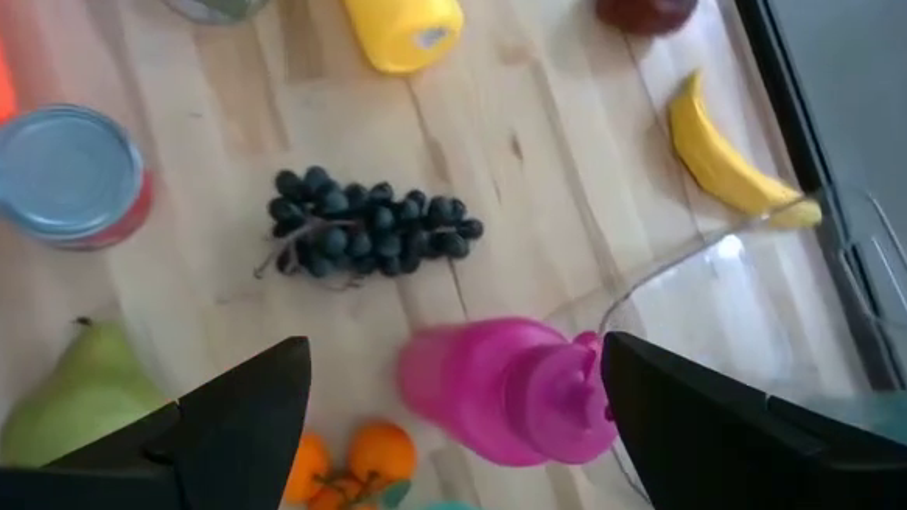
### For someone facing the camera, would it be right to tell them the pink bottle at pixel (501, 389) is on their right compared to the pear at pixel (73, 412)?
no

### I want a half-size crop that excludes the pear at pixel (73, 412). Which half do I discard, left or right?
left

